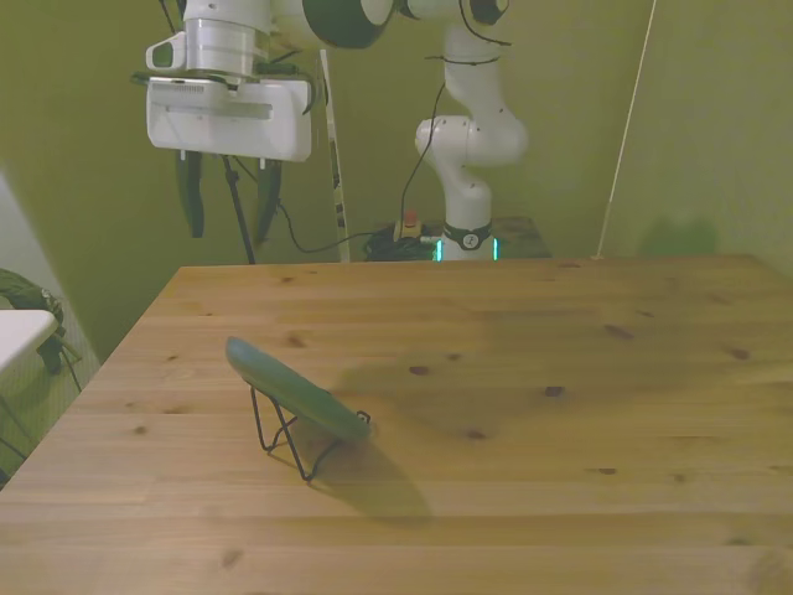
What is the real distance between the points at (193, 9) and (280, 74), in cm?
9.8
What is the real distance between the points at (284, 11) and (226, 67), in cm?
9.9
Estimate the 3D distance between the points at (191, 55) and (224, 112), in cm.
5.9
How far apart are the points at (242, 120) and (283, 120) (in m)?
0.05
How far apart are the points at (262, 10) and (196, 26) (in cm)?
6.9
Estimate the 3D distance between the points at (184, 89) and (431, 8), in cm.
49.9
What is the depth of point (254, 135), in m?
0.51
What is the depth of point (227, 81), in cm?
49.7
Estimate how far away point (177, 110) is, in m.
0.53
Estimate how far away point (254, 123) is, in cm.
50.2
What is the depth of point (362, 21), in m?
0.50
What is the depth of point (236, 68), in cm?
48.5
